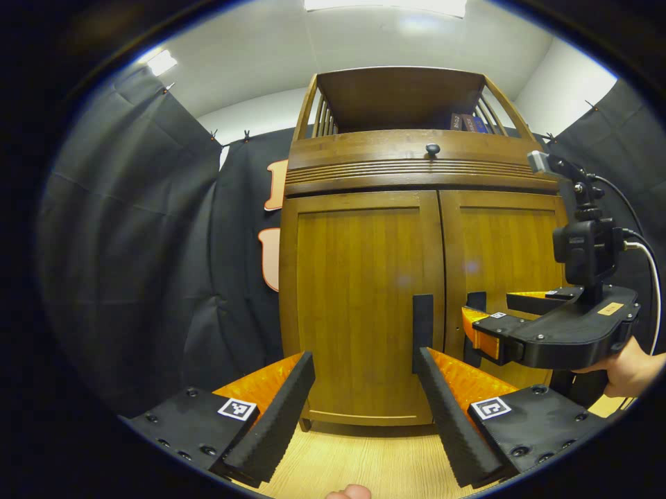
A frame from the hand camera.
Question: Quick sanity check: pixel (368, 339) more than 20 cm out from the camera?
Answer: Yes

Question: what's the real distance pixel (466, 379) to pixel (393, 229)
Give it in cm. Round it.
Answer: 30

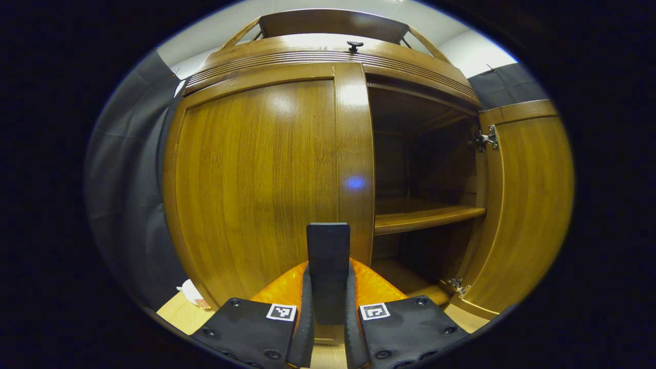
Question: Quick sanity check: the shelf at (425, 218) more than 10 cm out from the camera?
Answer: Yes

Question: what's the real distance the shelf at (425, 218) to pixel (194, 152)
Give it in cm. Round it.
Answer: 36

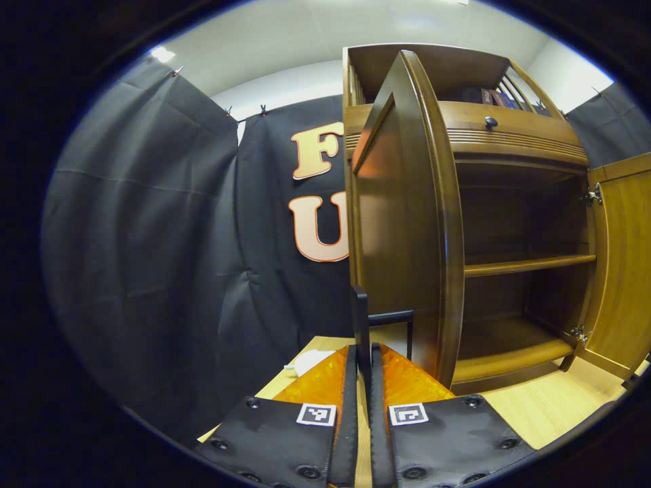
Question: Quick sanity check: pixel (334, 322) more than 200 cm out from the camera?
Answer: No

Question: what's the real distance pixel (239, 247) to the bottom shelf at (506, 356)
Give it in cm. Round it.
Answer: 117

